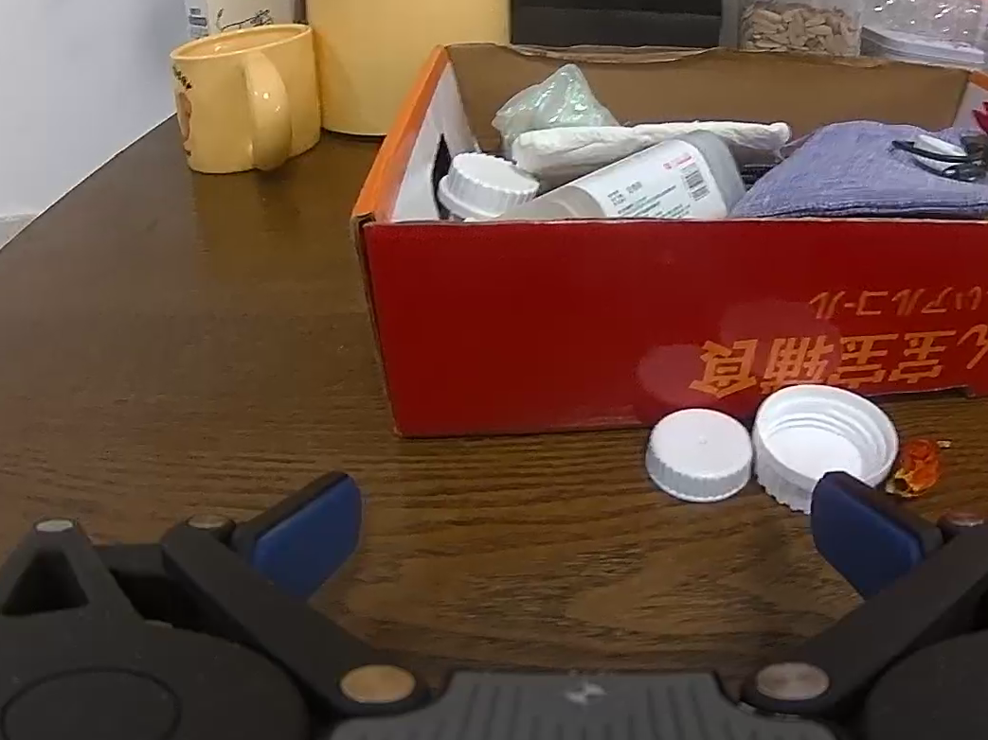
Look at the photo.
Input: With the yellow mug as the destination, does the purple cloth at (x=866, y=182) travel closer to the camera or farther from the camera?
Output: farther
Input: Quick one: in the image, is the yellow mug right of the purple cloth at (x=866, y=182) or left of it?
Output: left
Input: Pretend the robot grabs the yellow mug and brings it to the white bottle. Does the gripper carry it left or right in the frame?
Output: right
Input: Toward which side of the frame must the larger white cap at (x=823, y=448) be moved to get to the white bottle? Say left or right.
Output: left
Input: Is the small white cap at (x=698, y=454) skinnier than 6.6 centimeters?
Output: yes
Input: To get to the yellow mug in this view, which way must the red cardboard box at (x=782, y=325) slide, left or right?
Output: left
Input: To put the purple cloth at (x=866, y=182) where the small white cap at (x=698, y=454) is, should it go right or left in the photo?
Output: left
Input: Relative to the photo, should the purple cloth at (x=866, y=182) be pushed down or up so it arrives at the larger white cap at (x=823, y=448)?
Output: down
